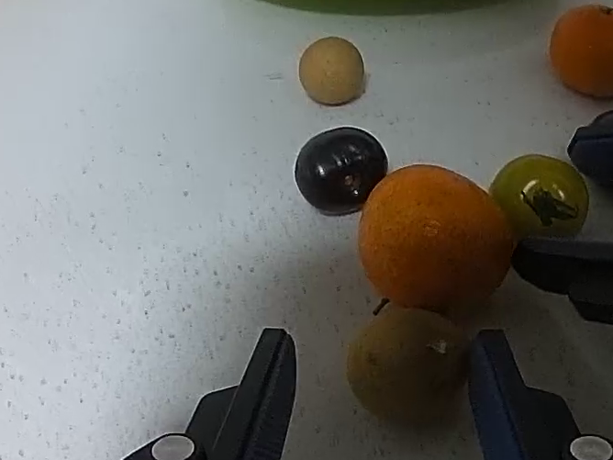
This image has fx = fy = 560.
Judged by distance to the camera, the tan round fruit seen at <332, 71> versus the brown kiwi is farther.
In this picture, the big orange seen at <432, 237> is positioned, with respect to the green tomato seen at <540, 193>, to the left.
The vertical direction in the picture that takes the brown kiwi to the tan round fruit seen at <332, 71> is up.
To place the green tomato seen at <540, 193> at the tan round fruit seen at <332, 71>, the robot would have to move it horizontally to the left in the image.
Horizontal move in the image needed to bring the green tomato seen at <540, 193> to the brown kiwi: left.
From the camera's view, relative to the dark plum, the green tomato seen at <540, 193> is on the right.
